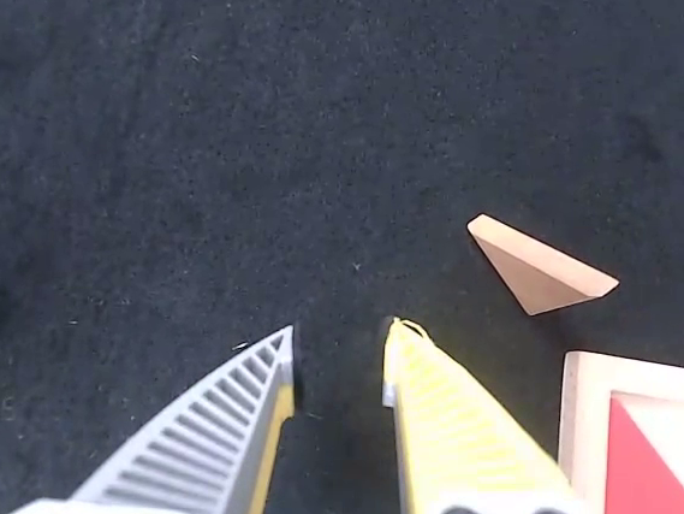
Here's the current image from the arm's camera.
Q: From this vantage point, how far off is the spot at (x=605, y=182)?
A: About 0.184 m.
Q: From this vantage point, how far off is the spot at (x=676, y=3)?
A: About 0.206 m.
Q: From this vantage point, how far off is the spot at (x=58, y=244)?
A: About 0.158 m.
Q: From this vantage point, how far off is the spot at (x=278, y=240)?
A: About 0.167 m.
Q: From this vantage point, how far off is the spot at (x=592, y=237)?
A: About 0.179 m.
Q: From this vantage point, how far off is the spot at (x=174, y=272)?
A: About 0.160 m.
